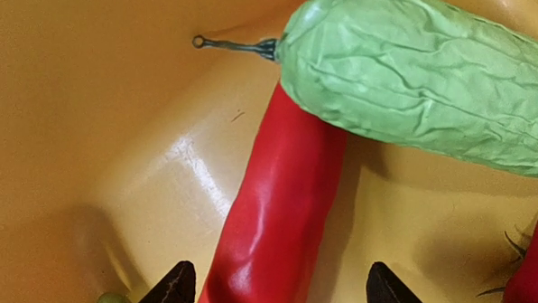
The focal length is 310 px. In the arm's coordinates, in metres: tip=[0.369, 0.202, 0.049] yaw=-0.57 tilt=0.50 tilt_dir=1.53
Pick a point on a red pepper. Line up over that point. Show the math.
Red pepper: at (254, 297)
Spot straight below the gripper: (281, 279)
Offset right in the image ≈ -0.008 m
Offset up in the image ≈ -0.004 m
Image right, in the arm's axes = (cos(yaw), sin(yaw)) = (cos(-0.57), sin(-0.57)) = (0.842, -0.540)
Image up, in the arm's axes = (-sin(yaw), cos(yaw)) = (0.540, 0.842)
Move = offset right × image right + offset up × image up = -0.008 × (0.842, -0.540) + (-0.004) × (0.540, 0.842) = (-0.009, 0.001) m
New position = tip + move = (0.369, 0.202) + (-0.009, 0.001) = (0.360, 0.203) m
Distance to move = √((-0.009)² + 0.001²) = 0.009 m
Lined up before moving (within 0.02 m)? 0.009 < 0.02, so yes
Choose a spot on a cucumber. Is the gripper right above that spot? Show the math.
Cucumber: at (392, 64)
Spot straight below the gripper: (281, 279)
Offset right in the image ≈ 0.031 m
Offset up in the image ≈ 0.064 m
Image right, in the arm's axes = (cos(yaw), sin(yaw)) = (cos(-0.57), sin(-0.57)) = (0.842, -0.540)
Image up, in the arm's axes = (-sin(yaw), cos(yaw)) = (0.540, 0.842)
Move = offset right × image right + offset up × image up = 0.031 × (0.842, -0.540) + 0.064 × (0.540, 0.842) = (0.061, 0.037) m
New position = tip + move = (0.369, 0.202) + (0.061, 0.037) = (0.430, 0.239) m
Distance to move = √(0.061² + 0.037²) = 0.071 m
Lined up (within 0.02 m)? 0.071 ≥ 0.02, so no
